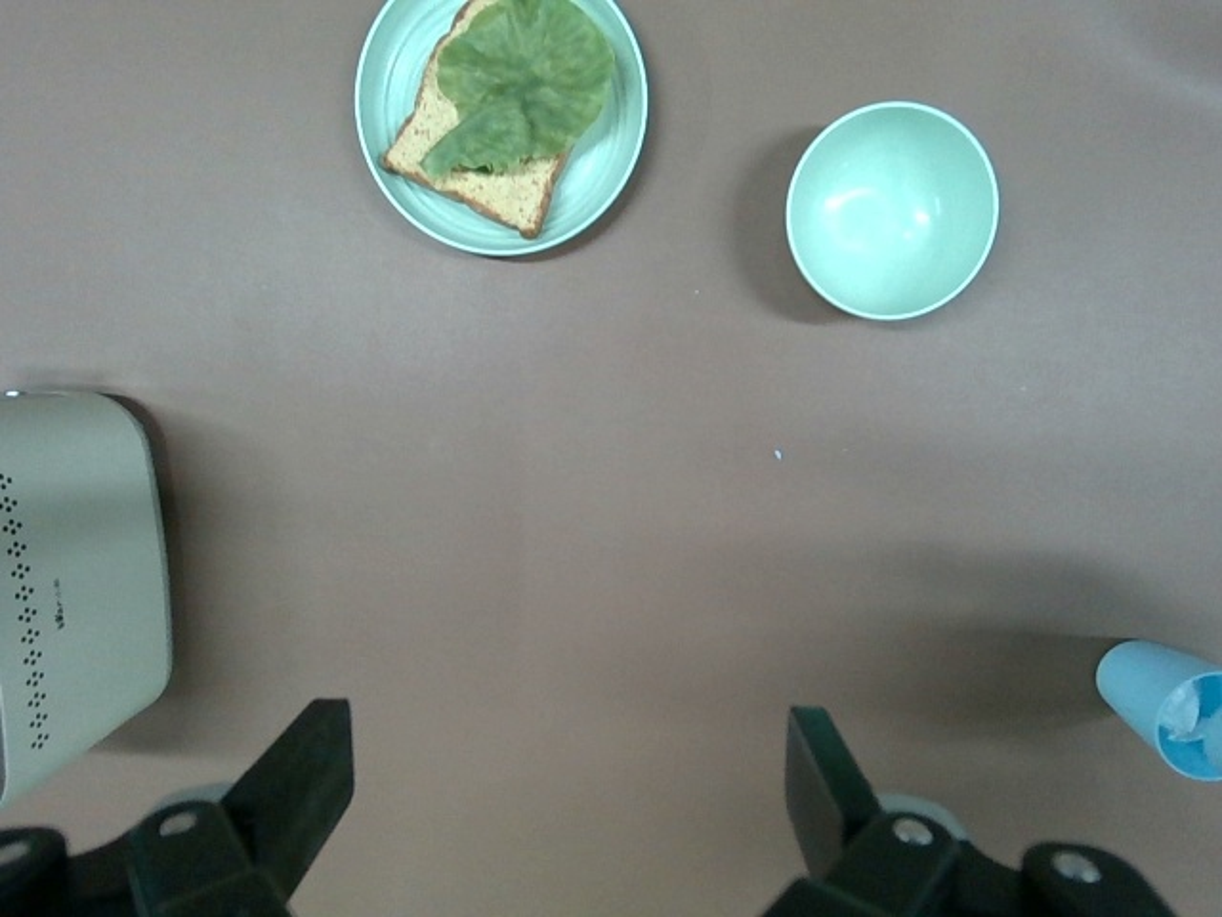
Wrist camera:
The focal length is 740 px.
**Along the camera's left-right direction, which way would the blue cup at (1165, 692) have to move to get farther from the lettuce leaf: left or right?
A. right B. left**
A.

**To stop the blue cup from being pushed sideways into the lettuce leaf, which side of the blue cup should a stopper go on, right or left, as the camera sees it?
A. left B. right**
A.

